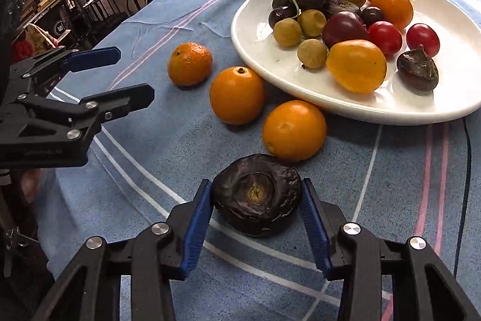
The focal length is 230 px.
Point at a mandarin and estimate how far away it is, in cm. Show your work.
Pixel: (190, 63)
Edge pixels: (181, 88), (198, 43)
Size in pixels = sqrt((198 - 181)^2 + (88 - 43)^2) = 48 px
Actual size: about 4.3 cm
Distance from the camera = focal length * actual size / size in pixels = 230 * 4.3 / 48 = 20.6 cm
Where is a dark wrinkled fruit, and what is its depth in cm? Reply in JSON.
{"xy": [256, 199], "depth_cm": 10.9}
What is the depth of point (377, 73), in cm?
13.2
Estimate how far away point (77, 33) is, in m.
2.623
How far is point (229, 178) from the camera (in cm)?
11.7
